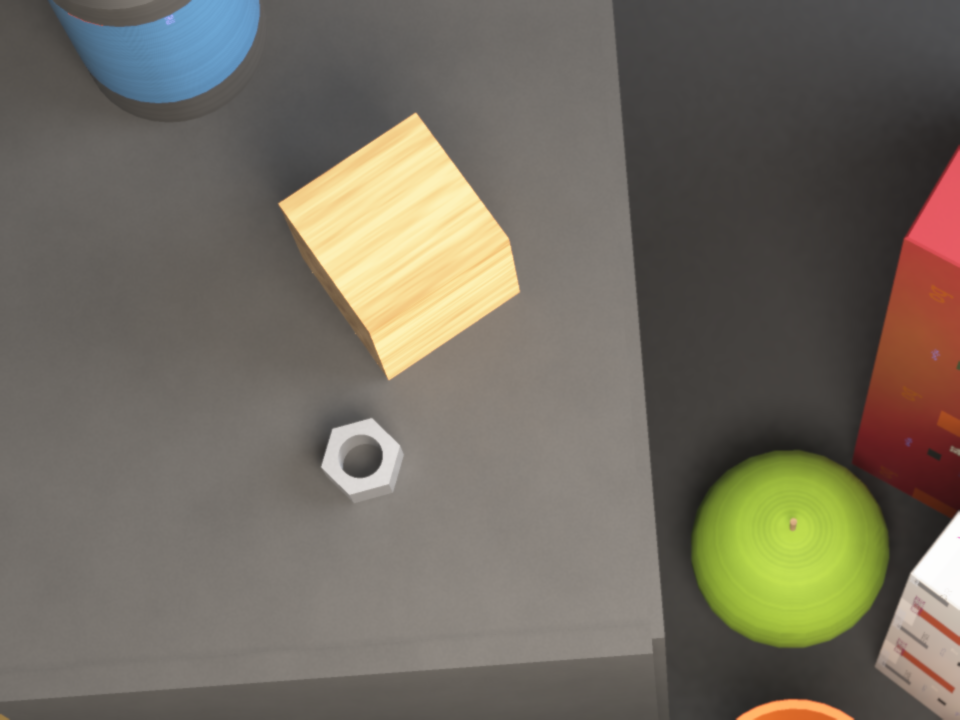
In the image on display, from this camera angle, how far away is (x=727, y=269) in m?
1.06

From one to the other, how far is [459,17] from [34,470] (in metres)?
0.18

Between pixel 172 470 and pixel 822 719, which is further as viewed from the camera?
pixel 822 719

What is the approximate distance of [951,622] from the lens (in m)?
0.86

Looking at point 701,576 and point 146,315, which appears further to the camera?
point 701,576

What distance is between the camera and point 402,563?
27.51 inches

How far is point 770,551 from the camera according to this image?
954mm

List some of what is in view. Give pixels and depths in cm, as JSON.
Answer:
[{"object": "cube", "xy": [402, 245], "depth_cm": 67.8}]

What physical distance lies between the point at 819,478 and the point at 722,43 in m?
0.22

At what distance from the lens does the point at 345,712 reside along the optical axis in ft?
2.45

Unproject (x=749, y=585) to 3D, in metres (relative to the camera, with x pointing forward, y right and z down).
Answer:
(0.957, 0.101, 0.084)

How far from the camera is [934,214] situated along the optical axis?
0.77 meters

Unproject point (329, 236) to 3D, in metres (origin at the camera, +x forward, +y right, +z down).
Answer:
(0.681, -0.040, -0.033)

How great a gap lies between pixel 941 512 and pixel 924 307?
0.22 m

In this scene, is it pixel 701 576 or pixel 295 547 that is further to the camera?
pixel 701 576

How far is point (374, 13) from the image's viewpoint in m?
0.75

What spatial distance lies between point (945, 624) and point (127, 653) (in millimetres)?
304

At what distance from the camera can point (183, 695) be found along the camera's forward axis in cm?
70.4
